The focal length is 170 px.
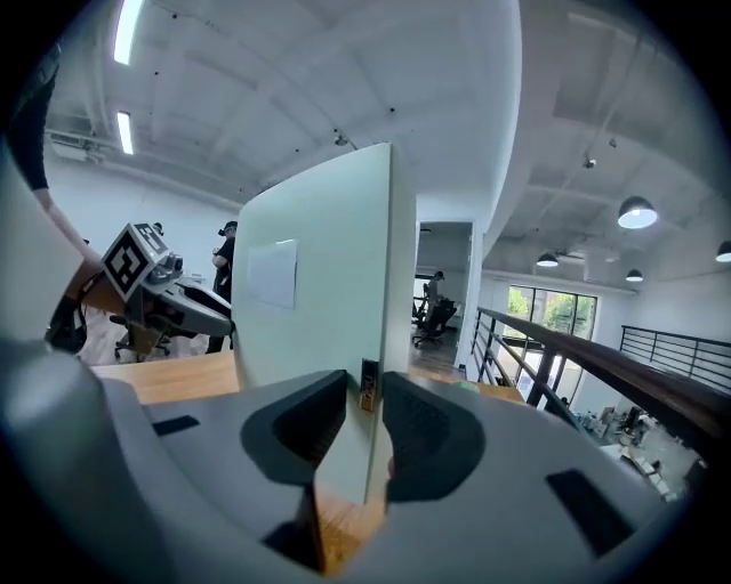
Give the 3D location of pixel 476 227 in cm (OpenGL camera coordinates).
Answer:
(172.6, 94.3, -233.5)

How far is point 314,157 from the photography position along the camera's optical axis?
3027mm

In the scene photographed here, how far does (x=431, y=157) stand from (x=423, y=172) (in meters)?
0.311

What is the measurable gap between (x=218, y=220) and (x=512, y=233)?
8.135 m

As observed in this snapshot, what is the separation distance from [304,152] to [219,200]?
268.9cm

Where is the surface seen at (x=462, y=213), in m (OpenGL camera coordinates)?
(1.552, 1.203, -2.454)

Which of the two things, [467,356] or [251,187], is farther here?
[251,187]

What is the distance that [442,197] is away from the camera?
2614 millimetres

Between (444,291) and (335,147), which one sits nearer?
(335,147)

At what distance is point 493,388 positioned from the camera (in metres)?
0.503

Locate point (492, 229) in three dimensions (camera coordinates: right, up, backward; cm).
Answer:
(178.7, 82.0, -204.0)

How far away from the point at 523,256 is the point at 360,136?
5.191 meters

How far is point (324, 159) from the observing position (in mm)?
3056

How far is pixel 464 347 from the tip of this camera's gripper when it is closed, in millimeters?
2876

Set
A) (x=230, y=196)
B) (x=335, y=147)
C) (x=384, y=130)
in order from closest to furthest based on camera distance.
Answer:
(x=384, y=130) → (x=335, y=147) → (x=230, y=196)

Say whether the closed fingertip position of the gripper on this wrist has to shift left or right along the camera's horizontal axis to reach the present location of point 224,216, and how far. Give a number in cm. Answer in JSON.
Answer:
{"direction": "left", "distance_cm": 388.1}

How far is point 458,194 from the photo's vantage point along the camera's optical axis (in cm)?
248.0

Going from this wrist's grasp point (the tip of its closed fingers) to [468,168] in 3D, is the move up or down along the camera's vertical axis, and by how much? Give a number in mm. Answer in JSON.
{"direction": "up", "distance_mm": 2135}

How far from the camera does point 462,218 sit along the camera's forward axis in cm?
245.5

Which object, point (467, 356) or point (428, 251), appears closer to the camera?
point (467, 356)

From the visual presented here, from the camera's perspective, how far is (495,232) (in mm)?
2082

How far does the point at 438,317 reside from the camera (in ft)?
10.154

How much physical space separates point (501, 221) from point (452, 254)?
308.2 cm

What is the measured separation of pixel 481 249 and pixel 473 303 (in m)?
0.846

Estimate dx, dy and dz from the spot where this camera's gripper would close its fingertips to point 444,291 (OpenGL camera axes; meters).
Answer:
(2.363, -0.059, -4.780)

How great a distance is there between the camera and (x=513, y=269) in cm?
411.2

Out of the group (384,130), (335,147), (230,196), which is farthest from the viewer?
(230,196)
